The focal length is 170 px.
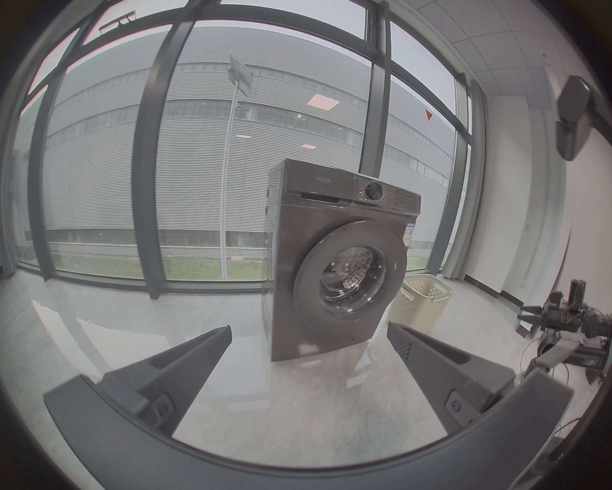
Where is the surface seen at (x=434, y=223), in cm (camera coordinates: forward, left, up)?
(169.8, -158.0, 24.7)

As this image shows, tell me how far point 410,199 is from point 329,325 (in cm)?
59.5

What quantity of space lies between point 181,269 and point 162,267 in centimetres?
14.6

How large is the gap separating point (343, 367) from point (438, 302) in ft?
2.16

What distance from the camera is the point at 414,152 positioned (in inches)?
49.09

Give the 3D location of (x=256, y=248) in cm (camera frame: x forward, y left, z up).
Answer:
(113.3, 34.0, -3.5)

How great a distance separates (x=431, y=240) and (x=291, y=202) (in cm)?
213.1

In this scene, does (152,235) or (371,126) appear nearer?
(152,235)

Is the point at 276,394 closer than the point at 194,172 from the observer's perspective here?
Yes

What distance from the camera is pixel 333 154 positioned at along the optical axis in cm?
106.9

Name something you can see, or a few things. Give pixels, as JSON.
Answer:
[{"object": "machine", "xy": [337, 268]}]

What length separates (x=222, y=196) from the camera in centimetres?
94.0

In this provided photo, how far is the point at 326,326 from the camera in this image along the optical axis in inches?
24.19

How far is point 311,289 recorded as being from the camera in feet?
1.70

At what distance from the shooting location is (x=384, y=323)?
3.272ft

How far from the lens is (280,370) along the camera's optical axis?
63.2 centimetres

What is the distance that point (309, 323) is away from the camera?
572 millimetres

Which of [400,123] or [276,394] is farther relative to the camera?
[400,123]
